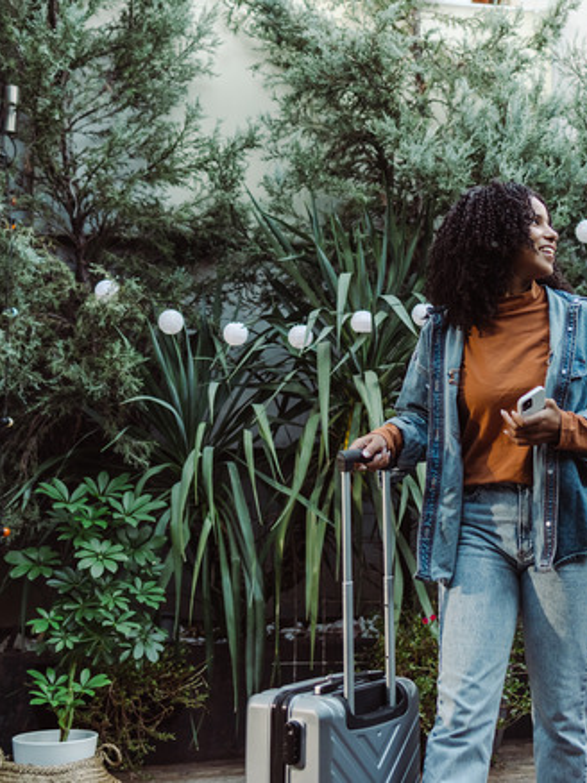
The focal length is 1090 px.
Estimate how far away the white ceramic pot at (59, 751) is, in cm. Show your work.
Opposite edges: (11, 749), (97, 747)
Actual span ≈ 24.5 cm
Span in the image = √((97 − 11)² + (749 − 747)²) = 86 px
Distance = focal length × actual span / span in the image = 1090 × 24.5 / 86 = 310.5 cm
